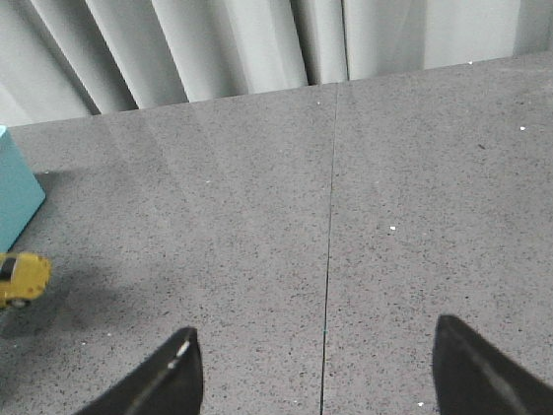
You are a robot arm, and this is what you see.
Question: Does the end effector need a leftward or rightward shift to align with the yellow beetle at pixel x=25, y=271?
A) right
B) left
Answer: B

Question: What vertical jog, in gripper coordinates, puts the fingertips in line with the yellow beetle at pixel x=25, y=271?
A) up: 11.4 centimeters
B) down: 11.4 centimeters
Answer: B

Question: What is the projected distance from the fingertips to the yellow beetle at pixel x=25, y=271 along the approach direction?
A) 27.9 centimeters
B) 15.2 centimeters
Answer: A

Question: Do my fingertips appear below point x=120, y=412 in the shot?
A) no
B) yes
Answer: A

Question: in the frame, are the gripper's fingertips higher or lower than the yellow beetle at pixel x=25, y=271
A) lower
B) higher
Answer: A

